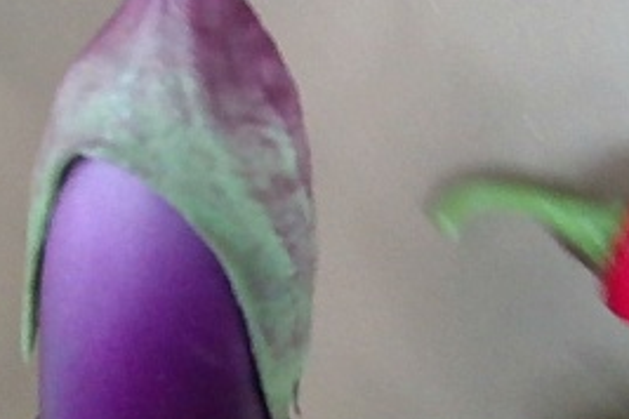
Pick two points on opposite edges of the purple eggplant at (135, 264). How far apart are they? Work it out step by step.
Physical size ≈ 3.6 cm
Opposite edges: (29, 264), (312, 264)
Size in pixels = 312 − 29 = 283 px
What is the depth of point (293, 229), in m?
0.111
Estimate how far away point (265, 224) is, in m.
0.108
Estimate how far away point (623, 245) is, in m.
0.239
